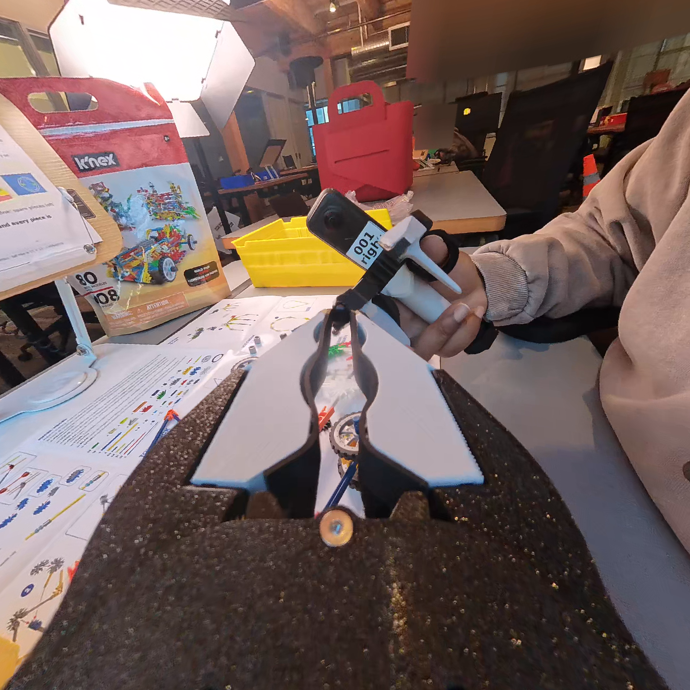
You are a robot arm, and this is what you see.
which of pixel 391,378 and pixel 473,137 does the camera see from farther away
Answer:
pixel 473,137
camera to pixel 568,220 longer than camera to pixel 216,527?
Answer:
yes
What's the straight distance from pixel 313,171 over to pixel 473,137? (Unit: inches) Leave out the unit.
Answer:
90.3
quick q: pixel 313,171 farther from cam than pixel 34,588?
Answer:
yes
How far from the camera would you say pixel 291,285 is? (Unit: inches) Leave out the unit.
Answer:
24.1
